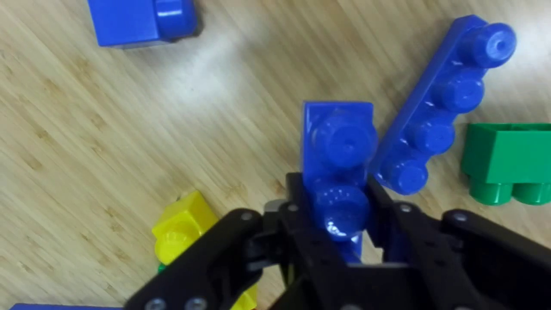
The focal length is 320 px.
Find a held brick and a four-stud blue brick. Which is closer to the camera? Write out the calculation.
Held brick: pixel (344, 142), depth ≈ 12.9 cm
Four-stud blue brick: pixel (431, 116), depth ≈ 20.8 cm
Comparison: 12.9 < 20.8
Answer: held brick
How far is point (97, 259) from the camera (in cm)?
26.2
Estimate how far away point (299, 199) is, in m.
0.135
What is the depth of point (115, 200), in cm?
24.8
